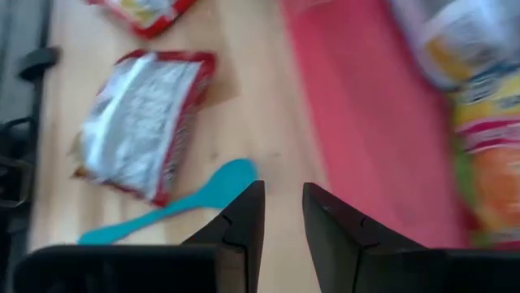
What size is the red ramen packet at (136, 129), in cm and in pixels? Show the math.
Physical size ≈ 13.1 cm
Opposite edges: (116, 187), (164, 52)
Size in pixels = sqrt((164 - 116)^2 + (187 - 52)^2) = 143 px
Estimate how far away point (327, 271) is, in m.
0.078
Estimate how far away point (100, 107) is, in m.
0.230
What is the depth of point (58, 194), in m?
0.261
